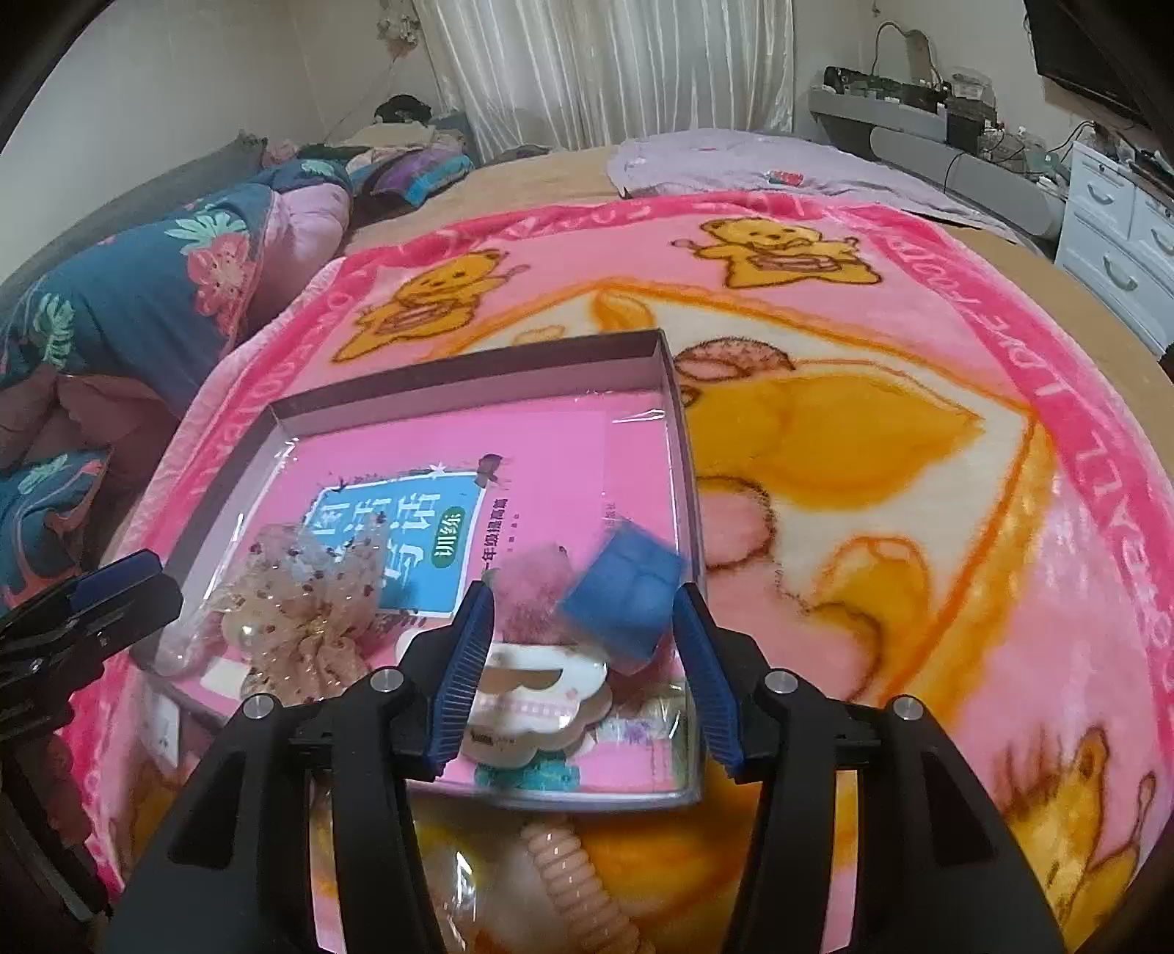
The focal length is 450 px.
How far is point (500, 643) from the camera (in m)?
0.143
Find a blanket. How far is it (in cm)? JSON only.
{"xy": [935, 508], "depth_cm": 17.0}
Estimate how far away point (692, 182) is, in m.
0.573
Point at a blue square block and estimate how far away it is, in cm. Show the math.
Pixel: (621, 604)
Edge pixels: (597, 643), (669, 549)
Apparent size = √((669 - 597)² + (643 - 549)²) = 118 px
True size ≈ 3.5 cm
Depth = focal length · true size / apparent size = 450 · 3.5 / 118 = 13.3 cm
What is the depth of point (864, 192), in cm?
51.2
